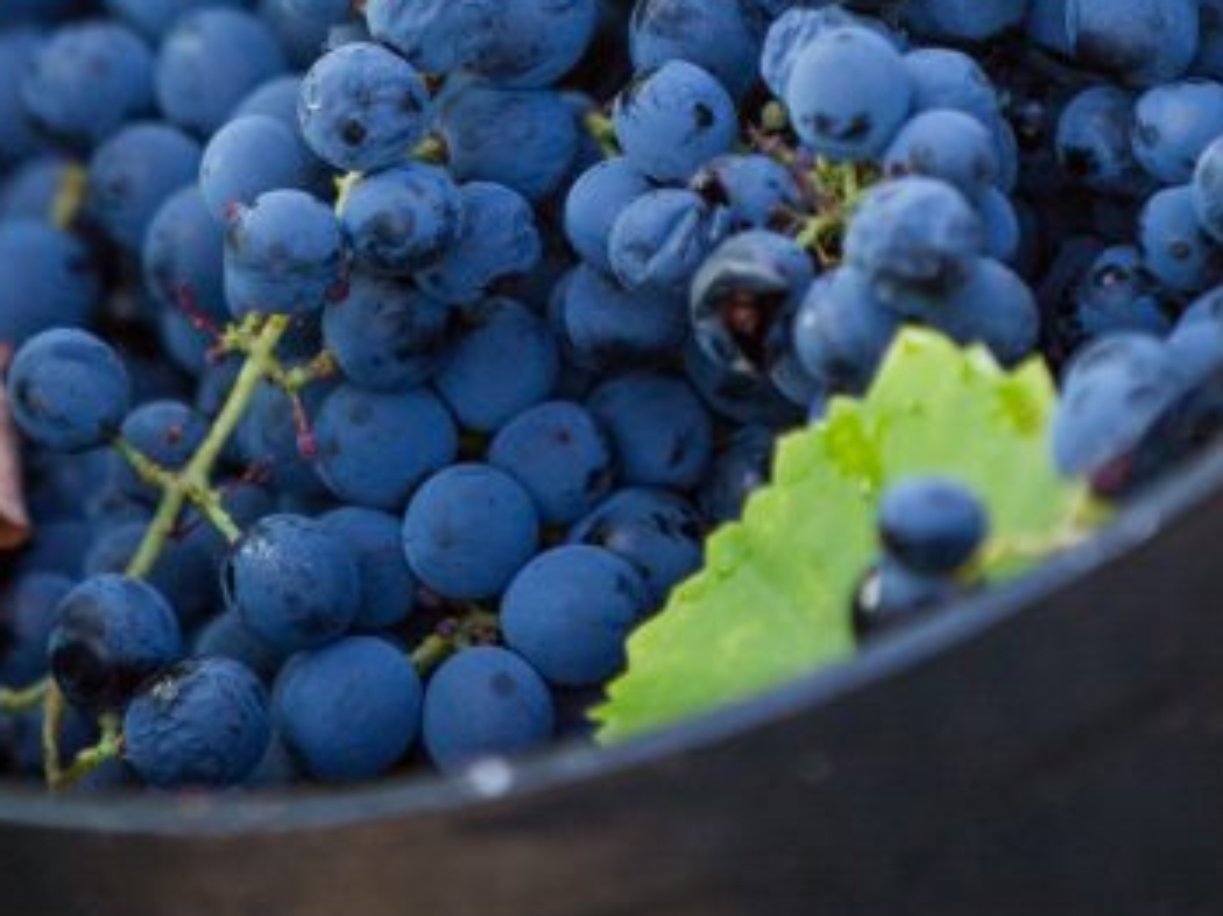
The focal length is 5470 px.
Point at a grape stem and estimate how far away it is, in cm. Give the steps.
Location: (162, 526)
Opposite edges: (47, 781), (277, 316)
Size in pixels = √((277 - 47)² + (781 - 316)²) = 519 px
Physical size ≈ 5.2 cm
Depth = focal length · physical size / size in pixels = 5470 · 5.2 / 519 = 54.8 cm
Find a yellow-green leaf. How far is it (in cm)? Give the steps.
Location: (836, 529)
Opposite edges: (595, 725), (1046, 372)
Size in pixels = √((1046 - 595)² + (725 - 372)²) = 573 px
Physical size ≈ 5.3 cm
Depth = focal length · physical size / size in pixels = 5470 · 5.3 / 573 = 50.6 cm
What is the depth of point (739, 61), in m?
0.556
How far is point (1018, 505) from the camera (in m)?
0.491
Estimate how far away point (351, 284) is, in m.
0.551
